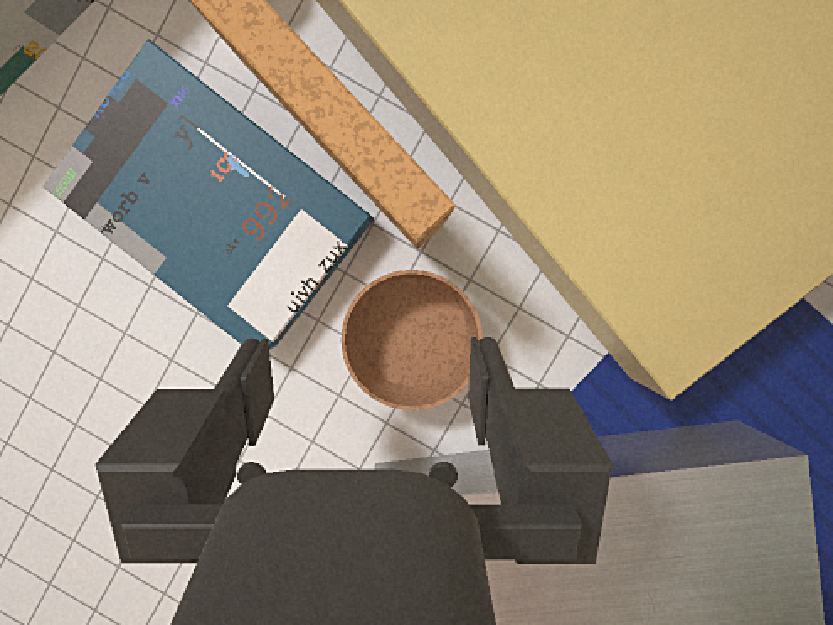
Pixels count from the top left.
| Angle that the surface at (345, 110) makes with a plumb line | 90 deg |
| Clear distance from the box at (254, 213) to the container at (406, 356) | 1.5 cm |
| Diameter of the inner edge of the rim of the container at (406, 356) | 5.1 cm |
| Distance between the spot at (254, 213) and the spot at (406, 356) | 8.5 cm |
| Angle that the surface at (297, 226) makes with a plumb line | 90 deg |
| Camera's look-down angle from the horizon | 85 deg |
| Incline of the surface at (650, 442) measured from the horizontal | 90 deg |
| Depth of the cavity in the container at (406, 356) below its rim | 2.3 cm |
